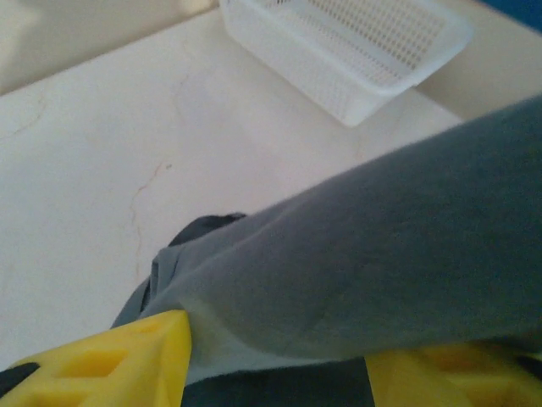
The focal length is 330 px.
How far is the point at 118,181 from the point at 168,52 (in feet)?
0.81

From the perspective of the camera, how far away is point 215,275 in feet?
0.30

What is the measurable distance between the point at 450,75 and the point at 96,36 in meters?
0.57

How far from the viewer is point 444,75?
57.8 cm

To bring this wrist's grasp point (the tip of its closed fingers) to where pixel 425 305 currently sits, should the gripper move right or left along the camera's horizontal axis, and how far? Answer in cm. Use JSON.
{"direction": "right", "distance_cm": 2.5}

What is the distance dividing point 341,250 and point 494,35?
1.982ft

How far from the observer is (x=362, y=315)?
6.4cm

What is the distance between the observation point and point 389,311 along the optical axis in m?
0.06

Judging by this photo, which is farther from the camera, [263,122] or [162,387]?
[263,122]

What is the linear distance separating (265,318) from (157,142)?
0.38m

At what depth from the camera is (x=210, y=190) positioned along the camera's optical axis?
39.3cm

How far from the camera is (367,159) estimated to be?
458 millimetres

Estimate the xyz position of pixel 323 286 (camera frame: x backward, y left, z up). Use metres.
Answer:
(-0.067, -0.011, -0.017)

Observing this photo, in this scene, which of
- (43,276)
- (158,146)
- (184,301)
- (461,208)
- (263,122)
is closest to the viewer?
(461,208)

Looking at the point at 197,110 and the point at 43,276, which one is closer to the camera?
the point at 43,276

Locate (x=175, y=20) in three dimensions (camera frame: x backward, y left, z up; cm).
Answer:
(-55.8, 16.2, 30.7)

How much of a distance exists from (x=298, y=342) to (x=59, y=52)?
0.53 meters

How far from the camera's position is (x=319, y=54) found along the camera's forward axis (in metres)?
0.40

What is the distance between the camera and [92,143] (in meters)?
0.40

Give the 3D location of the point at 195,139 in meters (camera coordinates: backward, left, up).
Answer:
(-0.430, 0.098, 0.082)

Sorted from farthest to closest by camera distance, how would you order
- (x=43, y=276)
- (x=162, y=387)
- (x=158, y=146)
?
(x=158, y=146) → (x=43, y=276) → (x=162, y=387)

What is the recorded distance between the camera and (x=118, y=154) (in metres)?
0.40

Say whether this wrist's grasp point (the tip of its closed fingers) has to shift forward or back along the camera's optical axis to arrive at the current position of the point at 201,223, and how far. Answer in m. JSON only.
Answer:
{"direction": "forward", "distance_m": 0.261}

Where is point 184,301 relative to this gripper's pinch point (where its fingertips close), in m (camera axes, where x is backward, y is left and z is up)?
(-0.003, 0.027, 0.006)

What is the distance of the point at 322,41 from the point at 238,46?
15.1 centimetres

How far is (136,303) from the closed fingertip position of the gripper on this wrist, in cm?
24.4
